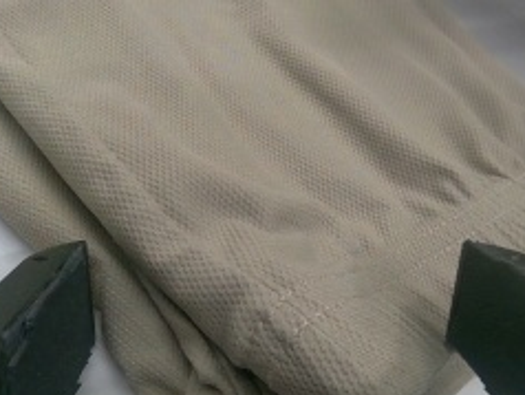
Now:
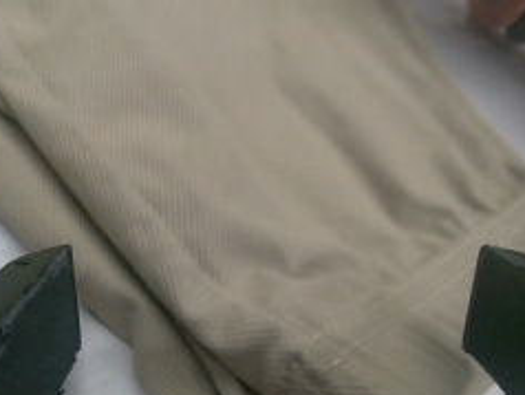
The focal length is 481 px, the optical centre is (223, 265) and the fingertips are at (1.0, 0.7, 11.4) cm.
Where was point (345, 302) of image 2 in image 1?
[321, 264]
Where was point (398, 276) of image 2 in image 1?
[384, 243]
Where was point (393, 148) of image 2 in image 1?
[390, 109]
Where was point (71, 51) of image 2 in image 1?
[46, 16]
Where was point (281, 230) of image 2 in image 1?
[256, 184]
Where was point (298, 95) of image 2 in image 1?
[283, 53]
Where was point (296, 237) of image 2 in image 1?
[273, 192]
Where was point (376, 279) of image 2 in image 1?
[358, 243]
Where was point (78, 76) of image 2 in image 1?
[51, 40]
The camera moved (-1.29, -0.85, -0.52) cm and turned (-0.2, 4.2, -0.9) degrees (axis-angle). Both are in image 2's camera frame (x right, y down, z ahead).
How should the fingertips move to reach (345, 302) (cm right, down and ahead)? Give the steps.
Match in image 1: (321, 264)
Lens distortion: small
Corrected for the turn = (321, 264) rotated by (0.2, -4.2, 0.9) degrees = (285, 264)
Disparity in x = 285 - 345 = -60 px
Pixels from centre = 285 - 223 = 62 px
Depth = (focal length * move right - pixels from centre * move ahead) / disparity = (481 * (-1.29) - 62 * (-0.52)) / (-60) = (-620.49 - (-32.24)) / (-60) = -588.25 / (-60) = 9.8 cm
Right of the camera = (x - centre x) * depth / focal length = (345 - 223) * 9.8 / 481 = 2.5 cm
Down from the camera = (y - centre y) * depth / focal length = (302 - 265) * 9.8 / 481 = 0.8 cm
From the fingertips = (right, down, depth) - fingertips = (2.5, 0.8, 9.8) - (1.0, 0.7, 11.4) = (1.5, 0.1, -1.6) cm
If I closed now, would that point be between the fingertips? yes
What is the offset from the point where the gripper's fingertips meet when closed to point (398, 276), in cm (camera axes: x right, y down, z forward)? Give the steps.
Match in image 1: (384, 243)
Lens distortion: small
Corrected for the turn = (384, 243) rotated by (0.2, -4.2, 0.9) degrees = (346, 244)
Disparity in x = 346 - 398 = -52 px
Pixels from centre = 346 - 223 = 123 px
Depth = (focal length * move right - pixels from centre * move ahead) / disparity = (481 * (-1.29) - 123 * (-0.52)) / (-52) = (-620.49 - (-63.96)) / (-52) = -556.53 / (-52) = 10.7 cm
Right of the camera = (x - centre x) * depth / focal length = (398 - 223) * 10.7 / 481 = 3.9 cm
Down from the camera = (y - centre y) * depth / focal length = (276 - 265) * 10.7 / 481 = 0.2 cm
From the fingertips = (right, down, depth) - fingertips = (3.9, 0.2, 10.7) - (1.0, 0.7, 11.4) = (2.9, -0.5, -0.7) cm
If I closed now, would that point be between the fingertips? maybe
